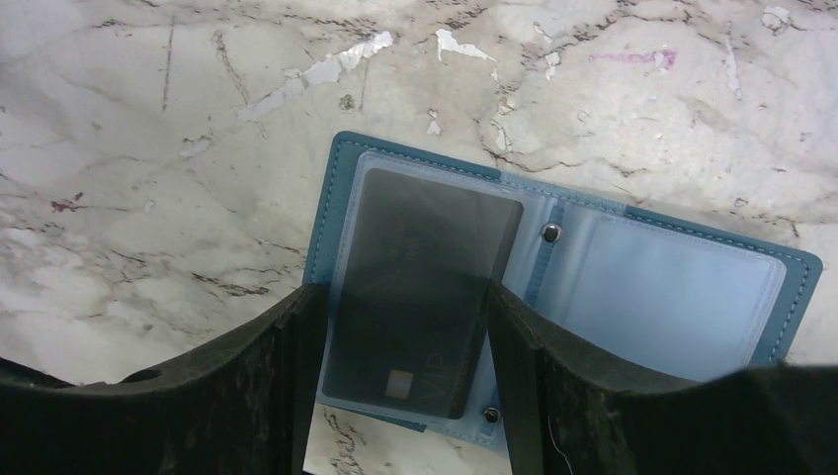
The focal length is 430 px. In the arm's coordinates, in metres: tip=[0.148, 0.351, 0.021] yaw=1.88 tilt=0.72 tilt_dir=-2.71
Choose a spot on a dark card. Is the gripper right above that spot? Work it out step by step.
Dark card: pixel (435, 228)
Spot straight below the gripper: (409, 290)
Error right in the image ≈ 0.009 m
Error up in the image ≈ 0.022 m
Image right, in the arm's axes = (cos(yaw), sin(yaw)) = (cos(1.88), sin(1.88)) = (-0.304, 0.953)
Image up, in the arm's axes = (-sin(yaw), cos(yaw)) = (-0.953, -0.304)
Move = error right · image right + error up · image up = 0.009 · (-0.304, 0.953) + 0.022 · (-0.953, -0.304) = (-0.024, 0.002) m
New position = tip + move = (0.148, 0.351) + (-0.024, 0.002) = (0.124, 0.353) m
Distance to move = √((-0.024)² + 0.002²) = 0.024 m
Lined up (within 0.02 m)? 0.024 ≥ 0.02, so no
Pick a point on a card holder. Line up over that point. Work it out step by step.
Card holder: pixel (682, 294)
Spot straight below the gripper: (409, 290)
Error right in the image ≈ 0.094 m
Error up in the image ≈ -0.001 m
Image right, in the arm's axes = (cos(yaw), sin(yaw)) = (cos(1.88), sin(1.88)) = (-0.304, 0.953)
Image up, in the arm's axes = (-sin(yaw), cos(yaw)) = (-0.953, -0.304)
Move = error right · image right + error up · image up = 0.094 · (-0.304, 0.953) + (-0.001) · (-0.953, -0.304) = (-0.028, 0.090) m
New position = tip + move = (0.148, 0.351) + (-0.028, 0.090) = (0.120, 0.441) m
Distance to move = √((-0.028)² + 0.090²) = 0.094 m
Lined up to begin with (within 0.02 m)? 0.094 ≥ 0.02, so no
